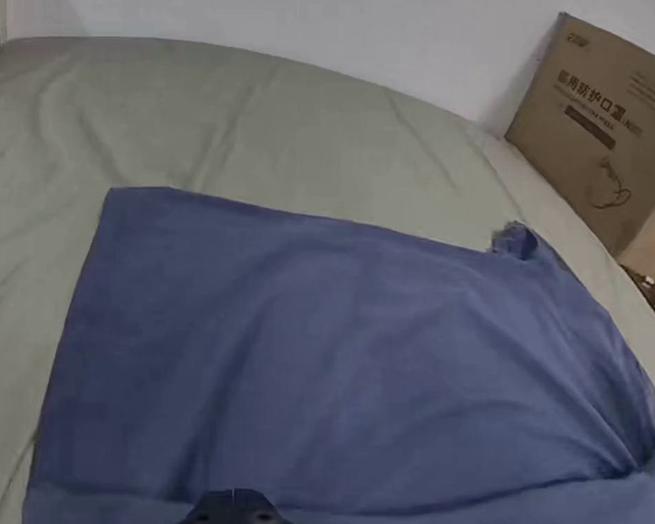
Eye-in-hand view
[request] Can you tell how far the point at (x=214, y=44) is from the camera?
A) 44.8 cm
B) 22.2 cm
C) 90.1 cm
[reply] C
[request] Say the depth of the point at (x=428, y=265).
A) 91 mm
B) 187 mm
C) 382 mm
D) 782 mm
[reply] C
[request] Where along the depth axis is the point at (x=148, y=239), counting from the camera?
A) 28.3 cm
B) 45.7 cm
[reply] A
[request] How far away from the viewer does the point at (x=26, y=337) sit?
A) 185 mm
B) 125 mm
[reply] A
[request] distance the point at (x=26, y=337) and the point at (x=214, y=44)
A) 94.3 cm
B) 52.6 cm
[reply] A
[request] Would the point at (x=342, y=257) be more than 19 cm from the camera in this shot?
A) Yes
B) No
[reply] A
